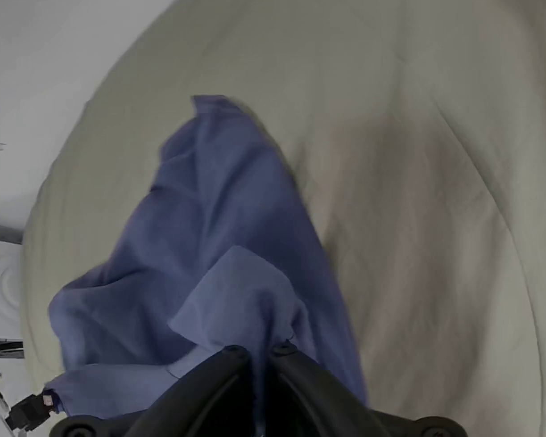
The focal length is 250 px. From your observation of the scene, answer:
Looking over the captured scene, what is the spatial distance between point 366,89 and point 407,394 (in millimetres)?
221

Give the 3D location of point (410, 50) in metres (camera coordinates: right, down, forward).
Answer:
(0.117, -0.141, 0.164)

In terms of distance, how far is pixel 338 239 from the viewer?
168mm

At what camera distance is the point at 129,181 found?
0.32m

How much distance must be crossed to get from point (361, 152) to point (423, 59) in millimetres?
103

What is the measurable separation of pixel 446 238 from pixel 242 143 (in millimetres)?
171

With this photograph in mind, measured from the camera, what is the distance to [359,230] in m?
0.16

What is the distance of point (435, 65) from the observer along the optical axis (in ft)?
0.50

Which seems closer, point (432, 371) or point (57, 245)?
point (432, 371)

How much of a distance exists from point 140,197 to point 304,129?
8.82 inches

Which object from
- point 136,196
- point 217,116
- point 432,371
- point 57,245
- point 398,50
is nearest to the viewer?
point 432,371

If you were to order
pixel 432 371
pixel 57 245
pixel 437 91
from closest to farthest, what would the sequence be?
1. pixel 432 371
2. pixel 437 91
3. pixel 57 245

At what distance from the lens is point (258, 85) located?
236 millimetres

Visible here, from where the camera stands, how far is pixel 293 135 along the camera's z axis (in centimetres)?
20.3

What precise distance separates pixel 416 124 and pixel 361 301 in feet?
0.42

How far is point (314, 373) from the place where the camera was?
0.07 m

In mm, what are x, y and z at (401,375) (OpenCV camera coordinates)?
(83, 97, 127)

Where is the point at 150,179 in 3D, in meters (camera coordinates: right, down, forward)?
(-0.155, -0.050, 0.294)

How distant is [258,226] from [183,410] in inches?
5.55

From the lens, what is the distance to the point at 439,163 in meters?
0.14

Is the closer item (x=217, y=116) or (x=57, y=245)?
(x=217, y=116)

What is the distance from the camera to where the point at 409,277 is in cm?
14.0

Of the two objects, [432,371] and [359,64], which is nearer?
[432,371]
